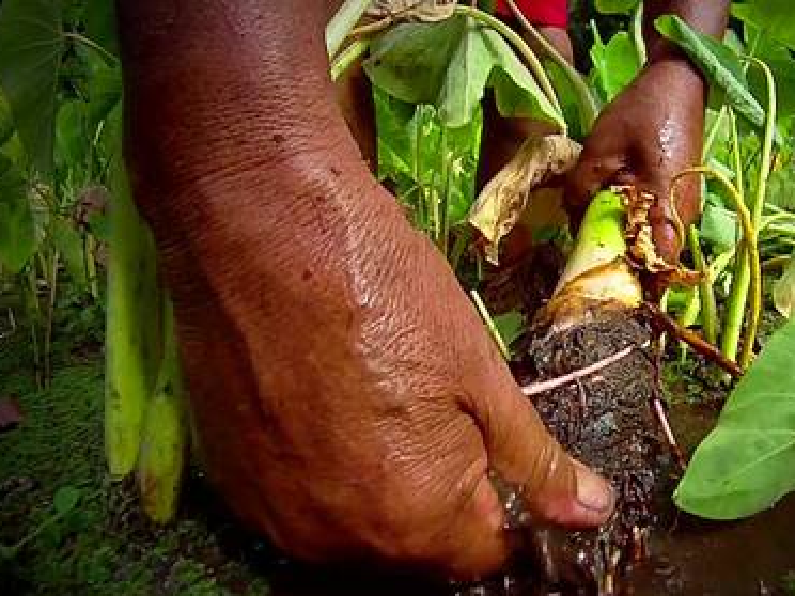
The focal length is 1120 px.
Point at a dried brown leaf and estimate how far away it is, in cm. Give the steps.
Position in the image: (520, 189)
Opposite edges: (481, 236), (565, 137)
Size in pixels = sqrt((565 - 481)^2 + (236 - 137)^2) = 130 px
Actual size ≈ 8.7 cm
Distance = focal length * actual size / size in pixels = 1120 * 8.7 / 130 = 75.0 cm
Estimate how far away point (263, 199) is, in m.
0.461
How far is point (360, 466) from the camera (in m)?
0.469
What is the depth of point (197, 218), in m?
0.462
